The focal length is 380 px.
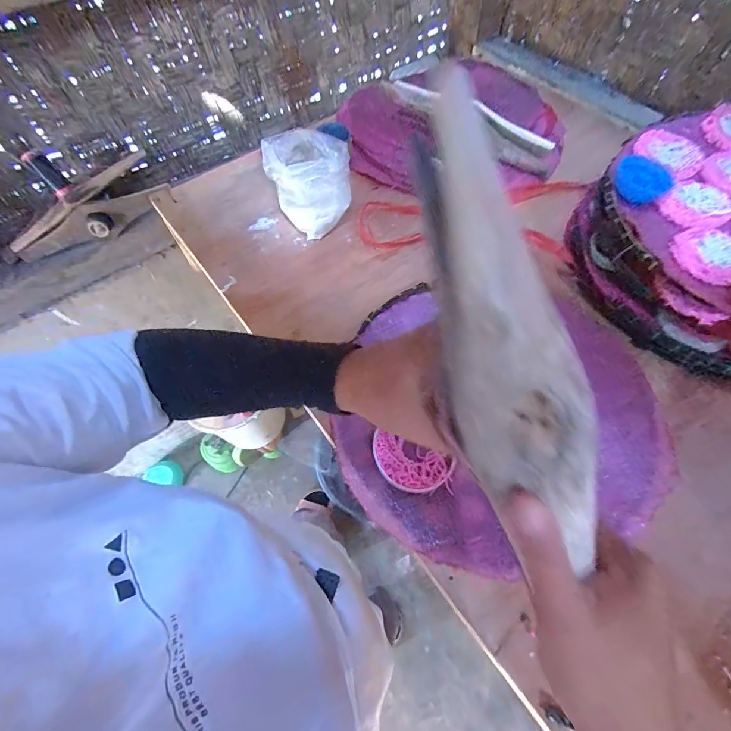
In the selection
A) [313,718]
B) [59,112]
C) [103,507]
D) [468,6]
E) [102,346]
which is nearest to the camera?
[313,718]

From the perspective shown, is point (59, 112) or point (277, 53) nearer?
point (59, 112)

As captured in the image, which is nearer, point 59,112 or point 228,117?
point 59,112

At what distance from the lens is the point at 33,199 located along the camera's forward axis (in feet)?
2.433

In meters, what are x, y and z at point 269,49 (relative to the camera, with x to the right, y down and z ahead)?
(-0.194, -0.638, 0.762)

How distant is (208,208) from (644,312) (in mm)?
624

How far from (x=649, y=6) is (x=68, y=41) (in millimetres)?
1034

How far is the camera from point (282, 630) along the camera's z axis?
0.242 metres

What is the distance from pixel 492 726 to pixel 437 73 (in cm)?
168.5

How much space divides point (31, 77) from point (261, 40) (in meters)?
0.405

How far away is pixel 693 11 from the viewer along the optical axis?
65.9 cm

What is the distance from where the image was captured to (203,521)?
0.263m

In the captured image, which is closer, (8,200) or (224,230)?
(224,230)

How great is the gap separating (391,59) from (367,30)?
0.094m

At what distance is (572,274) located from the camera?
19.30 inches

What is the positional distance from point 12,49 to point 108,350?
68.4cm

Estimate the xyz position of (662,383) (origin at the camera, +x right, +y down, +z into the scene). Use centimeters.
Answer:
(34.1, 2.0, 43.3)

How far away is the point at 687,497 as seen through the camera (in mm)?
378

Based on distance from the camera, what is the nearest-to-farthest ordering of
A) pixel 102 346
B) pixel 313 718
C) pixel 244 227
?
pixel 313 718, pixel 102 346, pixel 244 227

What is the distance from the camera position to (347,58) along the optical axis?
851 millimetres

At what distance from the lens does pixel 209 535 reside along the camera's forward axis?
25.9 centimetres

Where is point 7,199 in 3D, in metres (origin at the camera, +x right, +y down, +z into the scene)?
(-0.686, -0.319, 0.723)

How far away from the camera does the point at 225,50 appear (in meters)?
0.734
